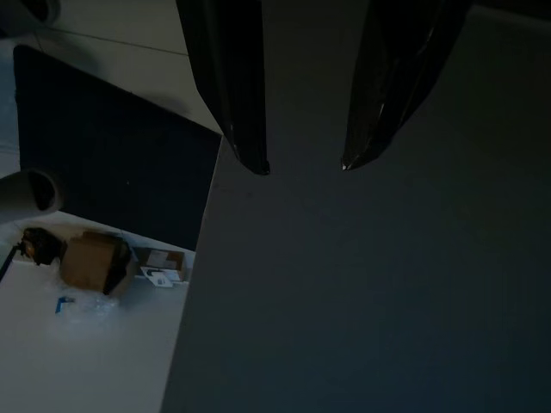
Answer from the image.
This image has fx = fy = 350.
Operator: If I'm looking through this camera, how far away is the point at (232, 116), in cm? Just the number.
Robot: 8.0
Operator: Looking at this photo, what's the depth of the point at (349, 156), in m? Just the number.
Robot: 0.104
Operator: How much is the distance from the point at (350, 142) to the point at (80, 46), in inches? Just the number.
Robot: 38.4
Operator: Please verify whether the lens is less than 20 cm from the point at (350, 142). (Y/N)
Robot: Y
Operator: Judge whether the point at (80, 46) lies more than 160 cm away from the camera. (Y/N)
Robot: N
